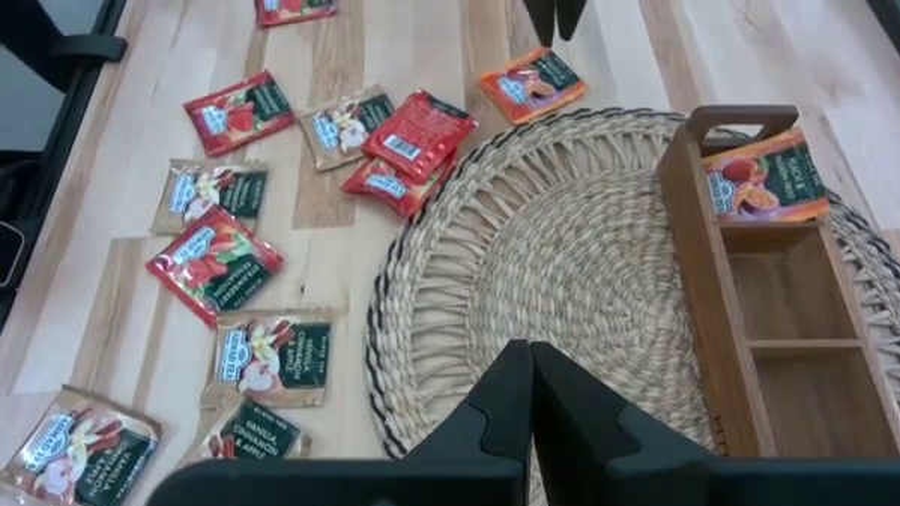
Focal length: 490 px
Prompt: To reach the orange peach tea sachet at [767, 185] in this image, which way should the wooden tray at [800, 398] go vertically?
Response: Up.

Prompt: Does the orange peach tea sachet at [767, 185] show up to the left of the hand in the frame? True or false?
Response: False.

Prompt: If the gripper moves right, does it get farther from the wooden tray at [800, 398]? True or false?
Response: False.

